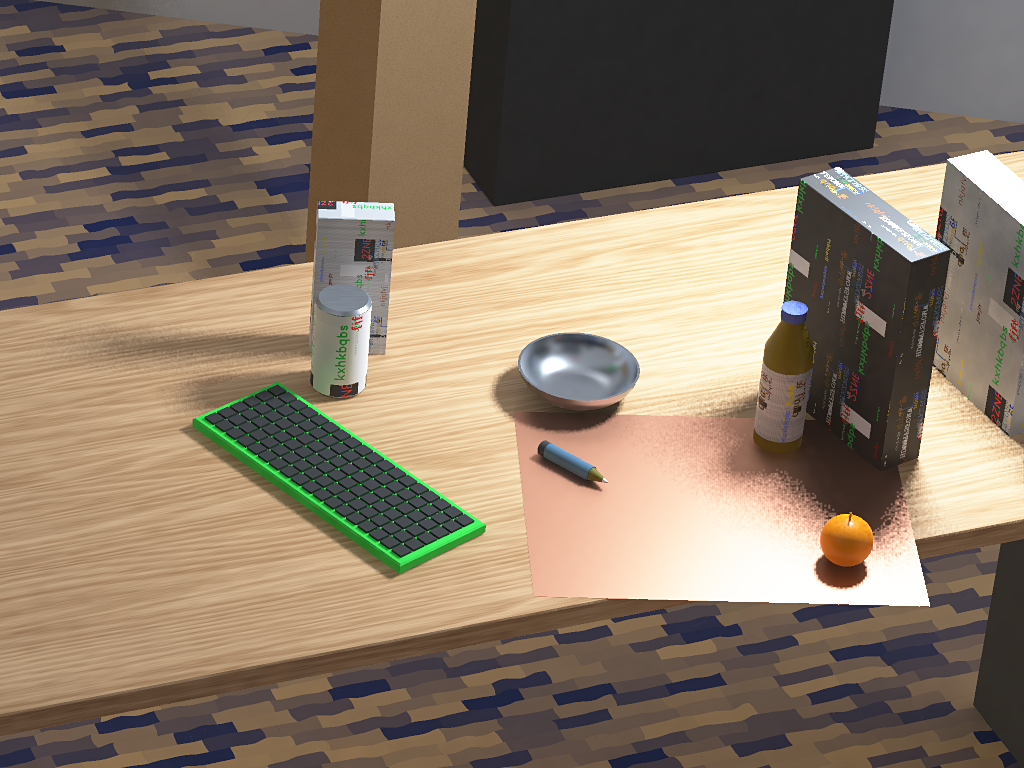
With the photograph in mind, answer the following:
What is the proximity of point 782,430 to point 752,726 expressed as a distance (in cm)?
120.5

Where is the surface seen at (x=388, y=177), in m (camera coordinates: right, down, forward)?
(-0.183, -0.306, 6.460)

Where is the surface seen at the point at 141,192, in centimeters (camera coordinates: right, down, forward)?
(-61.7, -31.9, 725.0)

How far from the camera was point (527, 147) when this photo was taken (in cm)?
725.2

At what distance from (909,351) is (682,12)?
232.6 centimetres

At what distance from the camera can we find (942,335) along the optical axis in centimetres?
522.1

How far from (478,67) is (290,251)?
1.488 feet

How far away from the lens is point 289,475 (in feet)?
16.189

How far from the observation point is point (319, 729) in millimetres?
6102

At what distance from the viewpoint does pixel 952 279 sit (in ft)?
16.976

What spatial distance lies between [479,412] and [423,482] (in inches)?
7.13

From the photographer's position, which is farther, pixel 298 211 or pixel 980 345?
pixel 298 211

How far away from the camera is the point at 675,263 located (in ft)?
17.732

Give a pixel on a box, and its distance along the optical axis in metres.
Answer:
(356, 257), 5.106 metres

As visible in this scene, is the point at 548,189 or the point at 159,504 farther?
the point at 548,189

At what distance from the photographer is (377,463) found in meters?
4.967

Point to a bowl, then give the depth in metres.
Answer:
[578, 370], 5.180 metres

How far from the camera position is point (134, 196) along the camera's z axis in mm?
7238

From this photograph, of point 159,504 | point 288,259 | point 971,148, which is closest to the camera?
point 159,504
